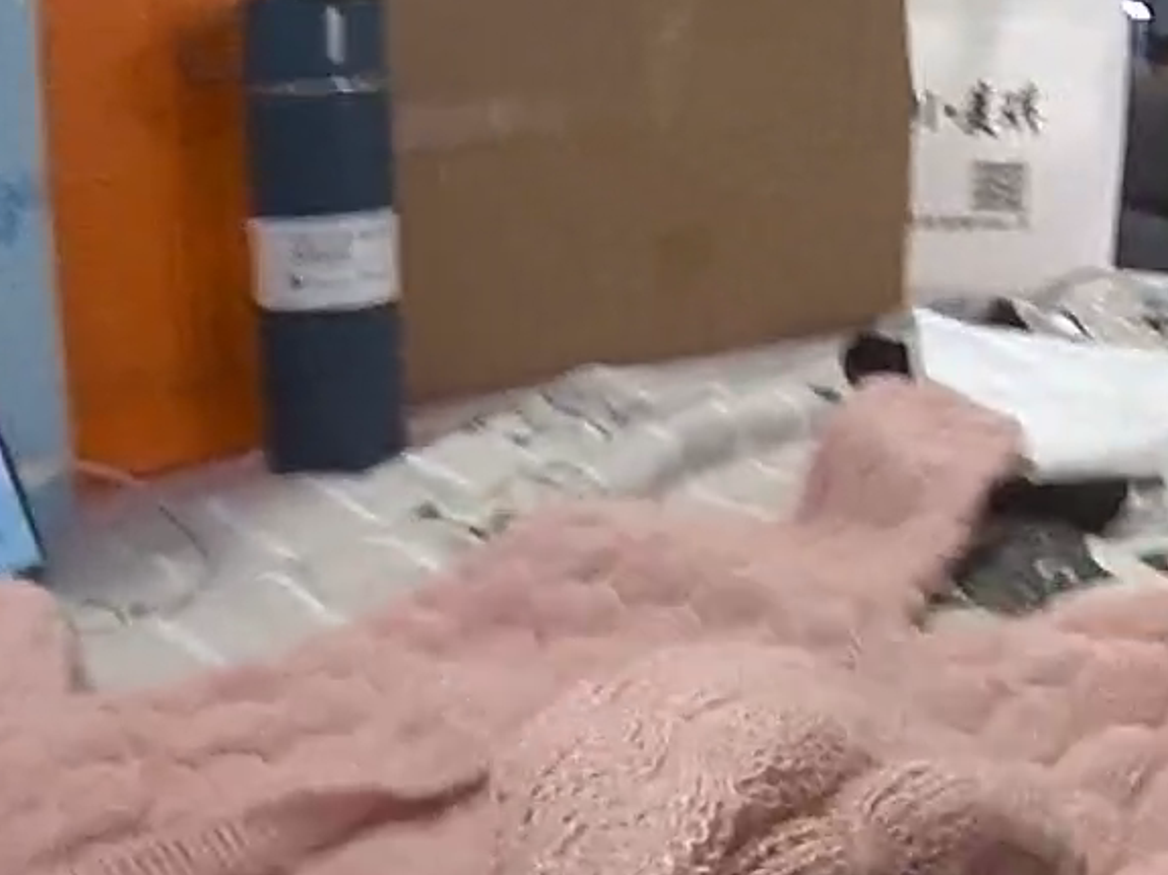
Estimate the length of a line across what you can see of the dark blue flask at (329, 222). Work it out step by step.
Real size ≈ 6.3 cm
Edges: (253, 226), (395, 219)
Size in pixels = √((395 - 253)² + (226 - 219)²) = 142 px
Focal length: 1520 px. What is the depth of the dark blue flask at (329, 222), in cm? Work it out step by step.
Distance = focal length · real size / size in pixels = 1520 · 6.3 / 142 = 67.4 cm
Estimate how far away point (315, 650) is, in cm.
41.9
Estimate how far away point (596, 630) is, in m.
0.437
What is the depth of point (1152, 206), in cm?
208.6
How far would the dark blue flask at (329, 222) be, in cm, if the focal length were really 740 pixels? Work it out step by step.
Distance = focal length · real size / size in pixels = 740 · 6.3 / 142 = 32.8 cm
